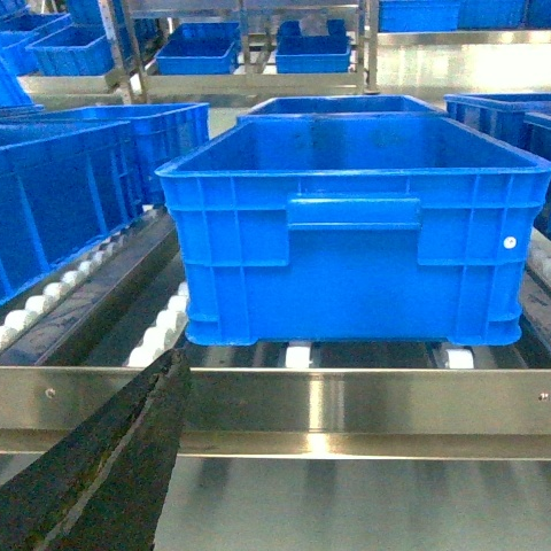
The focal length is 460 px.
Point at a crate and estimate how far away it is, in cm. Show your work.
Pixel: (367, 226)
Edges: (178, 230), (531, 229)
Size in pixels = √((531 - 178)² + (230 - 229)²) = 353 px
Physical size ≈ 28.8 cm
Depth = focal length · physical size / size in pixels = 460 · 28.8 / 353 = 37.5 cm
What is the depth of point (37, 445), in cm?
40.9
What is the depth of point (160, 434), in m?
0.085
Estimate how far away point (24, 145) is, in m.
0.530
